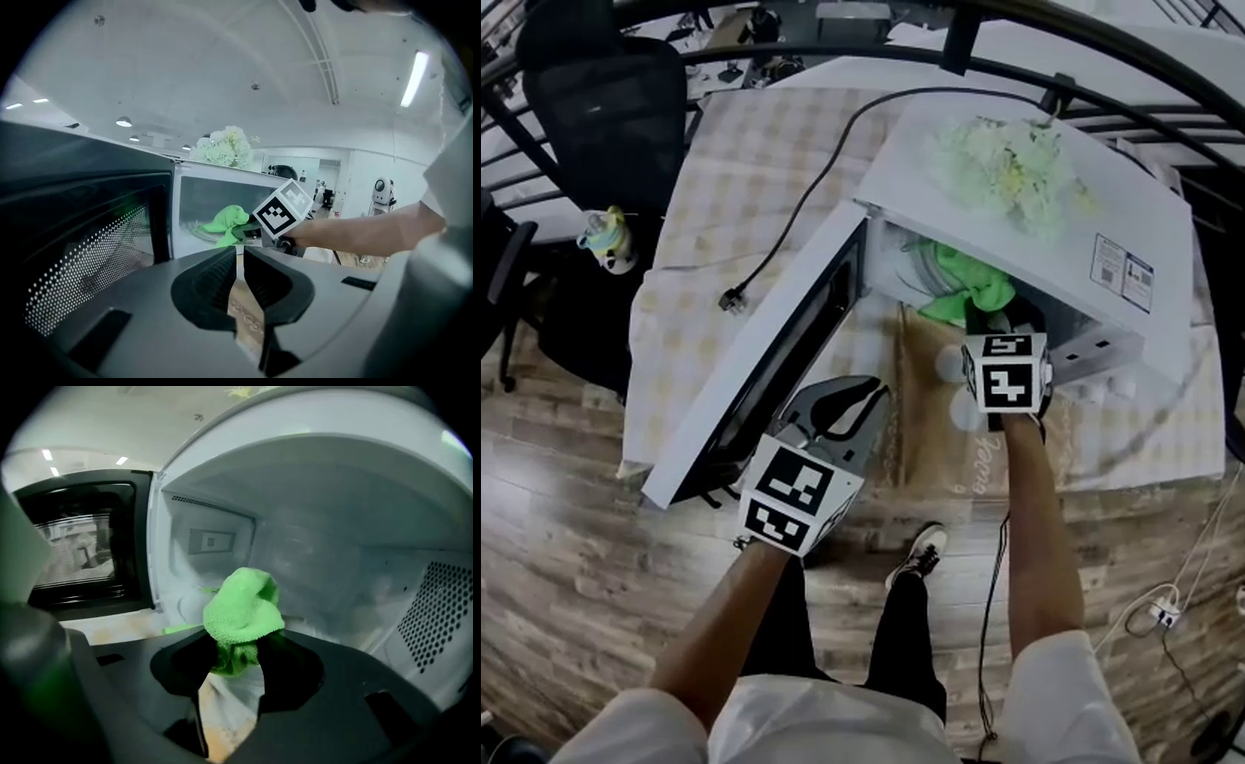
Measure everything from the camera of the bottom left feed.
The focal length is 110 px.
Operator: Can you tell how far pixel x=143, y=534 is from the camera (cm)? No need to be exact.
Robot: 14 cm.
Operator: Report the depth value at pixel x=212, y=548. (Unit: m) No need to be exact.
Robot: 0.27 m.
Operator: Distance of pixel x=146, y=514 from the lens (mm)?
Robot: 127 mm.
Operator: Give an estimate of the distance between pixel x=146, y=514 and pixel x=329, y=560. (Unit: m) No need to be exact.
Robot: 0.38 m.
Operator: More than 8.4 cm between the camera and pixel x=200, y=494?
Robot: Yes.
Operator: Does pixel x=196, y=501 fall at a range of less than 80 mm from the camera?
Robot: No.
